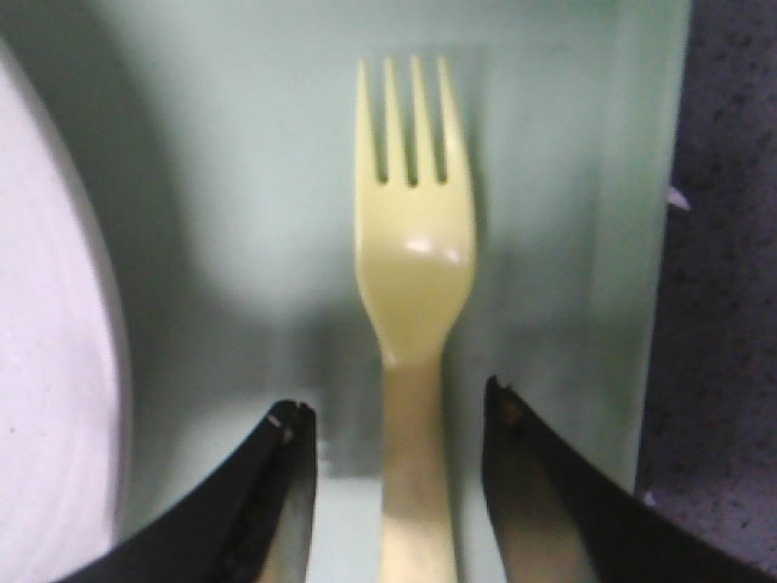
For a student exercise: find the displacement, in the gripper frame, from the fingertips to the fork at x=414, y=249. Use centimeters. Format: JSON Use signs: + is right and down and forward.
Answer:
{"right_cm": 0.3, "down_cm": -3.3, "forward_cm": 1.9}
